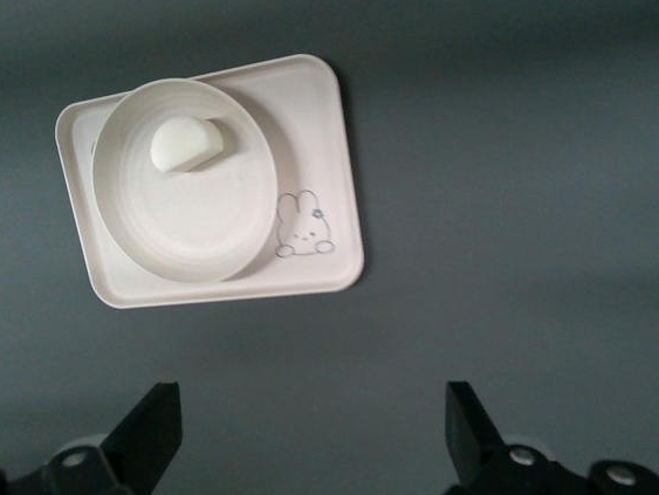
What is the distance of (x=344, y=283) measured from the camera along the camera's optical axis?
430mm

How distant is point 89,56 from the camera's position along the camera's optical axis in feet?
1.464

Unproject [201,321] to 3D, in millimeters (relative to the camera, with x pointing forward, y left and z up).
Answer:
(484, 136, -78)

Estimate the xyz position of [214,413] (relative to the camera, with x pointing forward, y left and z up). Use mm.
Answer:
(505, 127, -184)

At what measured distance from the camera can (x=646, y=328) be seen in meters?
0.392

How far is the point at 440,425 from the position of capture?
0.453 metres

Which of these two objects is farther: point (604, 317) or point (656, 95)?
point (604, 317)

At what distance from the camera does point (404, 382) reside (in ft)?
1.479

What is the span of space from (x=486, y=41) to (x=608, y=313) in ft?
0.848

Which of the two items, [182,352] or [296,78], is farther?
[182,352]

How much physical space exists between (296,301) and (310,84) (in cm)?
20.8

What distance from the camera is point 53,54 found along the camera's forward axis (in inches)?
17.86

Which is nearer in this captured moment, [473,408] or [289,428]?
[473,408]

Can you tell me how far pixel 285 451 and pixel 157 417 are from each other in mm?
398

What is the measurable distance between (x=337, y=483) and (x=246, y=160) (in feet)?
1.160

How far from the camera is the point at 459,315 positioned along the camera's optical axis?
42.5cm

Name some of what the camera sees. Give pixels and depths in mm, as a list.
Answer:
- plate [210, 218]: 447 mm
- tray [325, 179]: 420 mm
- bun [185, 145]: 385 mm

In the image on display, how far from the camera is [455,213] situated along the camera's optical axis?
0.405 meters
